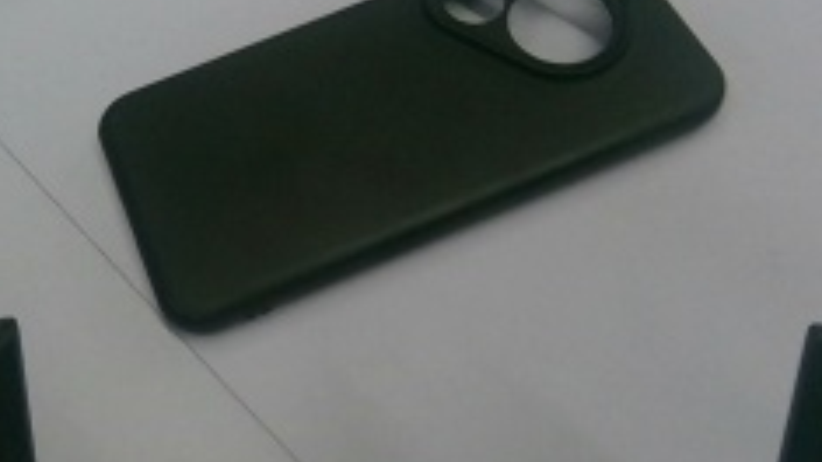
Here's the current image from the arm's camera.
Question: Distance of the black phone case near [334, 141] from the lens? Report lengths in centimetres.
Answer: It's 20.7 centimetres away.

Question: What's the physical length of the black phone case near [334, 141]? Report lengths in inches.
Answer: Roughly 6.4 inches at its longest.

